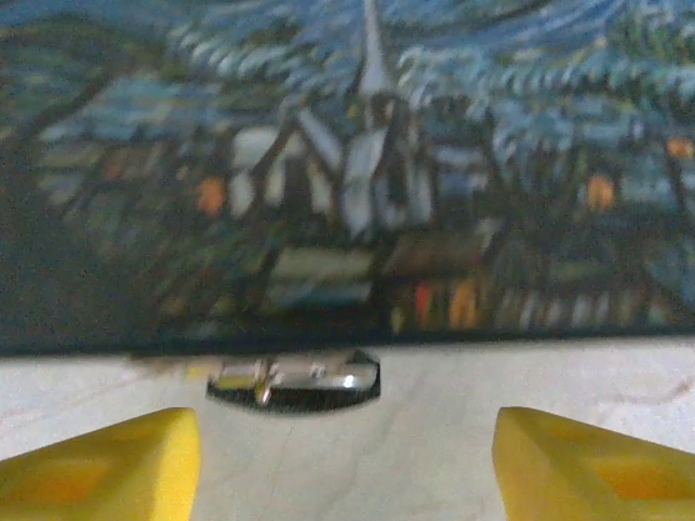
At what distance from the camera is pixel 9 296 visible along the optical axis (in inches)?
4.46

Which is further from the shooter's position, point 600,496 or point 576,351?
point 576,351

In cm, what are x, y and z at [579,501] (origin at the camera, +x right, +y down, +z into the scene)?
(3.0, 3.1, 6.3)

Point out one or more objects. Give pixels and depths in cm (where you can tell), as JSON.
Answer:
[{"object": "pale desk", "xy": [550, 379], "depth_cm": 12.2}, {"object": "painted blue tin", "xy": [450, 135]}]

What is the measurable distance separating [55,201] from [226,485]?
7.9cm

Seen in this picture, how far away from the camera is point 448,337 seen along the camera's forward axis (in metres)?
0.12

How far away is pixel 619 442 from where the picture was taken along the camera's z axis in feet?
0.25

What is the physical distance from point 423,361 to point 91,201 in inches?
3.57

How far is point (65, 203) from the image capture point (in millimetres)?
119

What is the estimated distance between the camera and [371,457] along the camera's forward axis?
115 mm

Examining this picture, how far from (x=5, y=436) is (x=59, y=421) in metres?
0.01

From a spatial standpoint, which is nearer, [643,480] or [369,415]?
[643,480]

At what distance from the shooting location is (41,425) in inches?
4.35

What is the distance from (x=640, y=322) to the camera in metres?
0.13

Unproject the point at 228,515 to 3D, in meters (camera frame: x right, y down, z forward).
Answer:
(-0.027, 0.057, 0.111)

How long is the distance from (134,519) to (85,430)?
0.176 ft

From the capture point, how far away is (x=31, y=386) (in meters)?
0.11
